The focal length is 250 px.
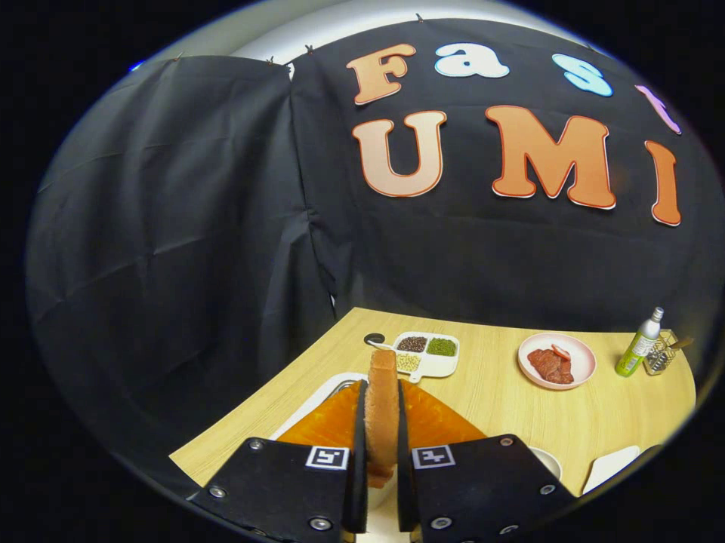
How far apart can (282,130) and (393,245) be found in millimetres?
687

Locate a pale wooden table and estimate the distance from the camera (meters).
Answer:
(496, 392), 0.381 meters

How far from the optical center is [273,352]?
85.6 cm

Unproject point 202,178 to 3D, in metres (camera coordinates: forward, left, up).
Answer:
(0.590, 0.494, 0.330)

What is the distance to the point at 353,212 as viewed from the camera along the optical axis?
93.2cm

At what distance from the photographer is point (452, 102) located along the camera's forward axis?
53.0 centimetres

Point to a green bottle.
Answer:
[639, 344]

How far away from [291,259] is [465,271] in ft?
2.048

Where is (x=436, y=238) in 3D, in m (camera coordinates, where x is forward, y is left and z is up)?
(0.766, -0.235, 0.123)

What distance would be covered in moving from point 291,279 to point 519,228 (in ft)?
2.642

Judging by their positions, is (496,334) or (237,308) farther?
(237,308)

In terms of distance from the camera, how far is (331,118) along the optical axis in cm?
79.2

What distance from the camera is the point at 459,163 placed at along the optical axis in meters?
0.614

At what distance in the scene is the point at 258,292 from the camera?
0.816 meters

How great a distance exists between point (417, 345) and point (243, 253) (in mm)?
624

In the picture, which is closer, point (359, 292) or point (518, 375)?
point (518, 375)

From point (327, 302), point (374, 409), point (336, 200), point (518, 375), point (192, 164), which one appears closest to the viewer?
point (374, 409)

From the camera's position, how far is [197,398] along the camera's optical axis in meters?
0.581

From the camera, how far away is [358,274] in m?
1.046
